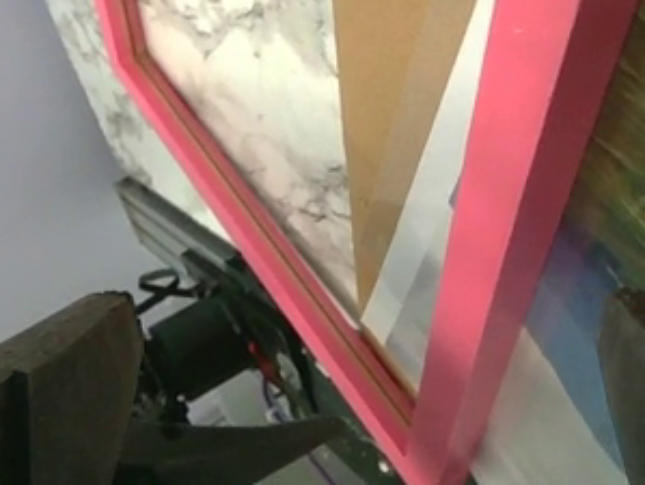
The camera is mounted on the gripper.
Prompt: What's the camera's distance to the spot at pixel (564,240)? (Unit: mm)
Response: Close to 222 millimetres.

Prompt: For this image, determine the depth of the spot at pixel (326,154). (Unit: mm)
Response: It's roughly 360 millimetres from the lens.

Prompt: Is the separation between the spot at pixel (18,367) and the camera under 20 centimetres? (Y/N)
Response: Y.

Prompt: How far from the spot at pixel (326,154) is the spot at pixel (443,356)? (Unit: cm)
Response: ~11.2 centimetres

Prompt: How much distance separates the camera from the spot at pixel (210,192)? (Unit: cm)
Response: 48.9 centimetres.

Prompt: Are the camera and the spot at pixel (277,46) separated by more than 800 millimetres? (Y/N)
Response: N.

